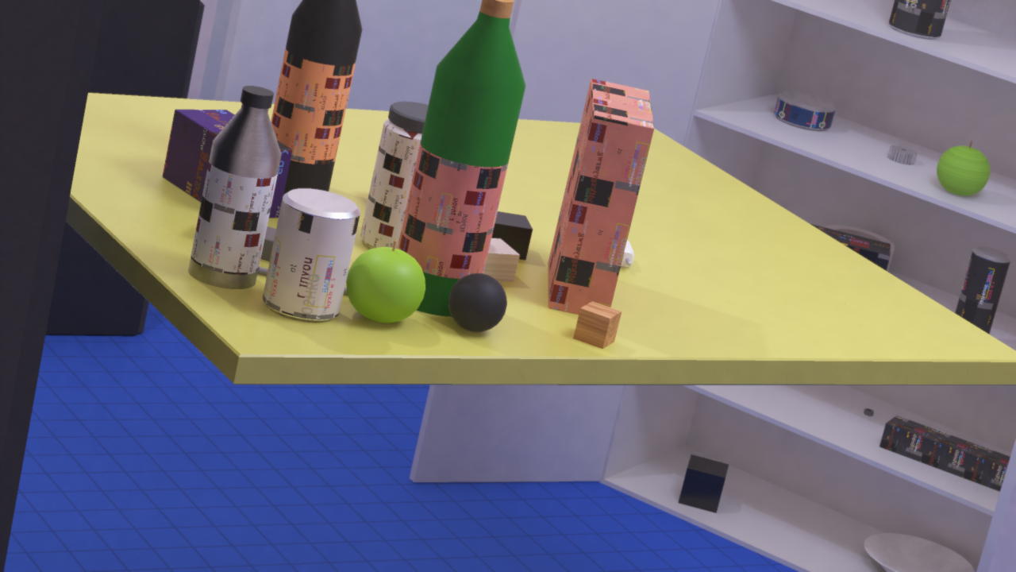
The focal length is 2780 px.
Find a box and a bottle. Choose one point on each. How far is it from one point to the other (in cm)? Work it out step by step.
Box: pixel (599, 196), depth ~ 276.7 cm
Bottle: pixel (463, 156), depth ~ 265.9 cm
Offset across the image ~ 13.8 cm
Depth offset = 276.7 - 265.9 = 10.8 cm
Straight-line distance = sqrt(offset across the image**2 + depth offset**2) = sqrt(13.8**2 + 10.8**2) = 17.5 cm
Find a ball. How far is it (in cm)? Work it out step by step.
Pixel: (477, 302)
Edge pixels: (448, 302), (506, 302)
Apparent span = 506 - 448 = 58 px
Real span ~ 5.5 cm
Depth = focal length * real span / apparent span = 2780 * 5.5 / 58 = 263.6 cm
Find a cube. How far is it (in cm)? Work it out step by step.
Pixel: (597, 325)
Edge pixels: (577, 318), (616, 331)
Apparent span = sqrt((616 - 577)**2 + (331 - 318)**2) = 41 px
Real span ~ 4.0 cm
Depth = focal length * real span / apparent span = 2780 * 4.0 / 41 = 271.2 cm
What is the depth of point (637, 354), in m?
2.729
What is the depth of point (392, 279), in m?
2.616
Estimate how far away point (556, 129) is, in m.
3.488
